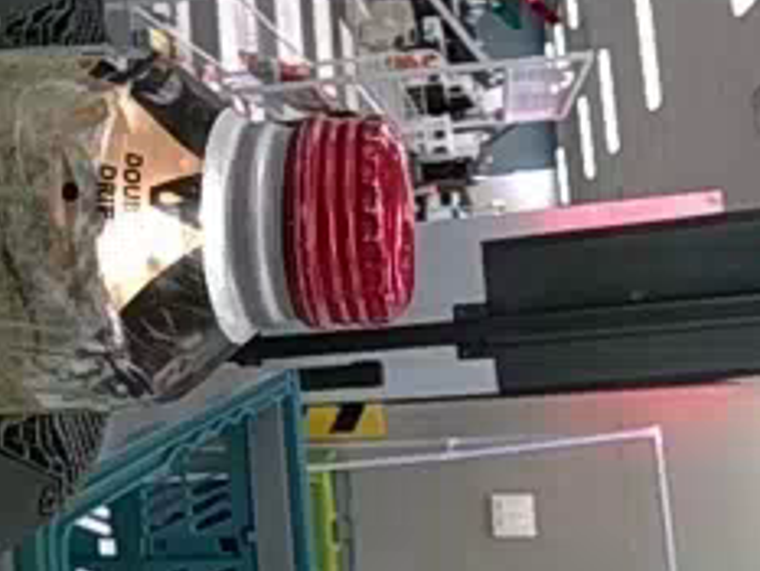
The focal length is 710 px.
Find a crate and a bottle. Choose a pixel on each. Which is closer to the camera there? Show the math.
Crate: at (141, 562), depth: about 53.7 cm
Bottle: at (60, 230), depth: about 12.3 cm
Depths: 12.3 < 53.7
Closer: bottle
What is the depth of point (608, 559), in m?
2.10
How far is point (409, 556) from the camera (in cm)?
221.6
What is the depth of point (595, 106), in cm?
663.7
